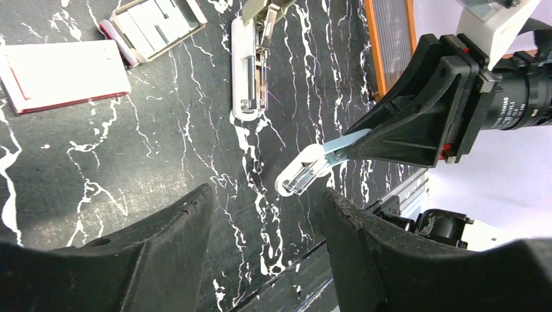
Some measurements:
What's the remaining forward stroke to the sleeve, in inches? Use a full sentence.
The approach-axis offset between the TCP and the sleeve is 3.0 in.
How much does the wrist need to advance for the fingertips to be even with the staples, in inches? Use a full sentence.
To be level with the staples, the gripper must still advance 5.8 in.
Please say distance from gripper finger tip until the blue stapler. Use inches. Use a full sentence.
Right now, the blue stapler is 5.7 in from the gripper tips.
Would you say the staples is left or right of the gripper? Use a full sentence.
For alignment with the staples, the direction of travel is left.
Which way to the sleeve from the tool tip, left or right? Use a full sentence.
Relative to the end effector, the sleeve falls on the left.
